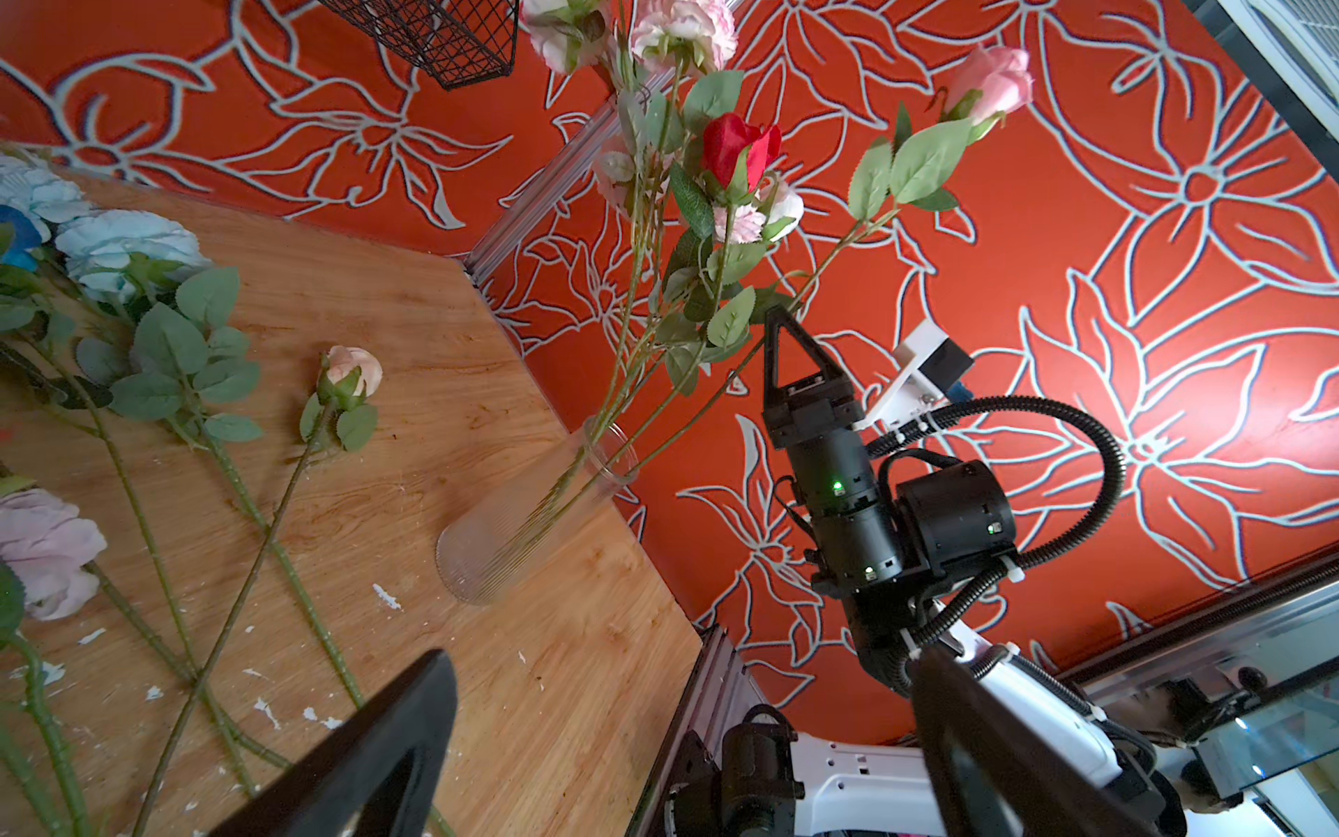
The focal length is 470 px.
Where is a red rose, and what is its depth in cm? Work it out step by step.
Location: (727, 134)
Edges: (703, 141), (771, 163)
Span in the image = √((771 - 703)² + (163 - 141)²) = 71 px
Actual span ≈ 5.4 cm
Distance from the camera = focal length · actual span / span in the image = 470 · 5.4 / 71 = 35.7 cm
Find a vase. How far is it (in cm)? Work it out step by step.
Location: (499, 542)
Edges: (445, 584), (627, 439)
Span in the image = √((627 - 445)² + (584 - 439)²) = 233 px
Actual span ≈ 21.3 cm
Distance from the camera = focal length · actual span / span in the image = 470 · 21.3 / 233 = 43.0 cm
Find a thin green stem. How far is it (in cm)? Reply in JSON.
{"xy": [230, 623], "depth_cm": 29.7}
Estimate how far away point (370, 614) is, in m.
0.376
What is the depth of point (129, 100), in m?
0.393
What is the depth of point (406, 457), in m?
0.487
